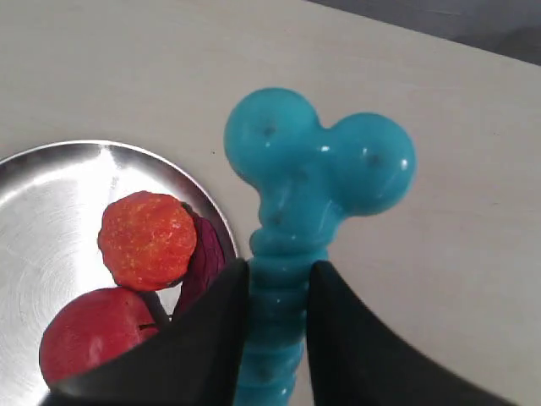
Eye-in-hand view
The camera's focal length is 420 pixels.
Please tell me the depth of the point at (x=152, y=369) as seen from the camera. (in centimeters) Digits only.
6.1
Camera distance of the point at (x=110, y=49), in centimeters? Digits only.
40.8
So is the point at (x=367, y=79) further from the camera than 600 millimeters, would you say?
no
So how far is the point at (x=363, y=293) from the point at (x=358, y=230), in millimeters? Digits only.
61
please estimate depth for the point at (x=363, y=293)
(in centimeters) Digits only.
40.5
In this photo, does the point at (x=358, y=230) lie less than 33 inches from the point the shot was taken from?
yes
